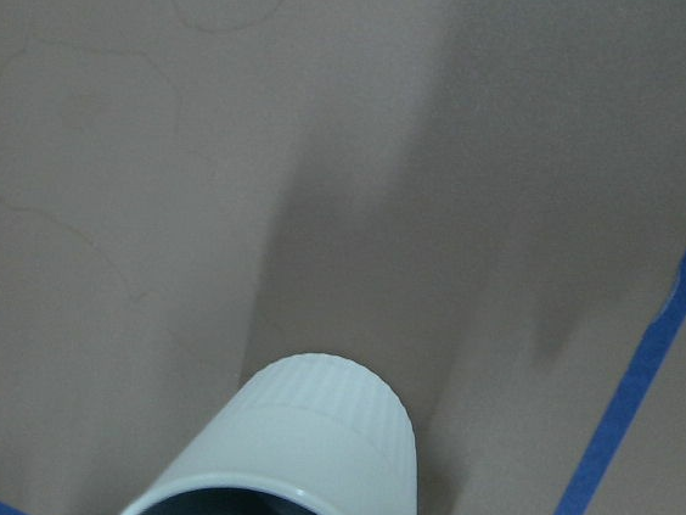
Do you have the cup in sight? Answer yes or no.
Yes.

